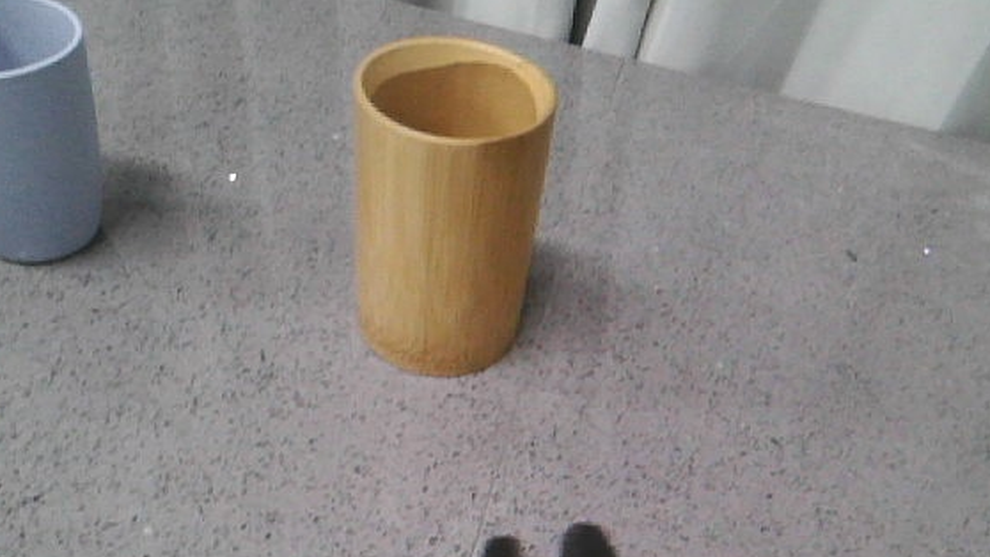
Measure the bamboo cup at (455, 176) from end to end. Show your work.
True size ≈ 14.7 cm
Endpoints: (455, 38), (455, 375)
Size in pixels = 375 − 38 = 337 px
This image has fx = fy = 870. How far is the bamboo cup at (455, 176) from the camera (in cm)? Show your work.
Depth = focal length × true size ÷ size in pixels = 870 × 14.7 ÷ 337 = 37.9 cm
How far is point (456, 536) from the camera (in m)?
0.348
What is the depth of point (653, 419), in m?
0.409
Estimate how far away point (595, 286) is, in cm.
47.0
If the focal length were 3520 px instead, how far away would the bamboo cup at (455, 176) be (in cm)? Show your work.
Depth = focal length × true size ÷ size in pixels = 3520 × 14.7 ÷ 337 = 153.5 cm
